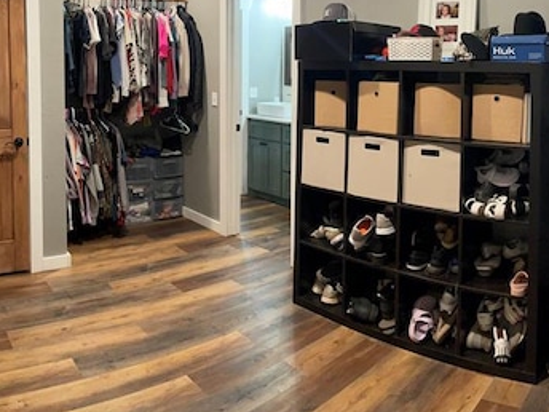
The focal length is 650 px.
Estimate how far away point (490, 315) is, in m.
3.119
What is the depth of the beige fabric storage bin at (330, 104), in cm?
364.5
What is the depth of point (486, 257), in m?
3.145
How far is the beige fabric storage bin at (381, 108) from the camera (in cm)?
338.5
